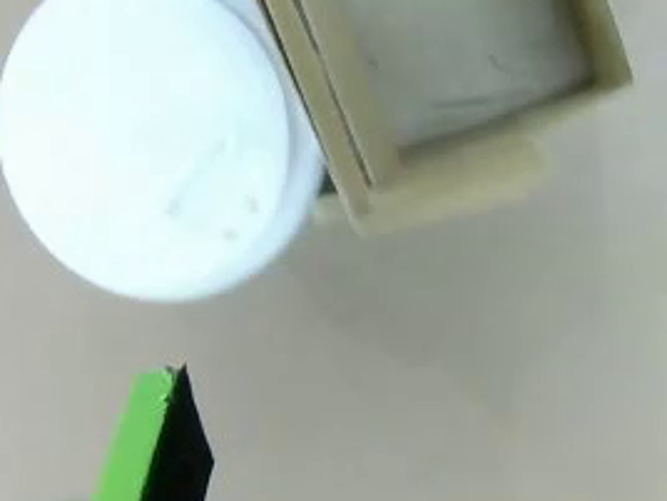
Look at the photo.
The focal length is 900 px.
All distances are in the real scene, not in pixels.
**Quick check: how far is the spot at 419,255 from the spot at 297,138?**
Best guess: 18.6 centimetres.

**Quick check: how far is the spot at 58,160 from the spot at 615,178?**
Best guess: 25.0 centimetres.

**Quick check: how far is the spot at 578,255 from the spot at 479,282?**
Best guess: 4.6 centimetres.

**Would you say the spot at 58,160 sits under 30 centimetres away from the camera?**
yes

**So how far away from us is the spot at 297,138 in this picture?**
22.6 centimetres from the camera.

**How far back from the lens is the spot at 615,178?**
About 38.5 centimetres from the camera.

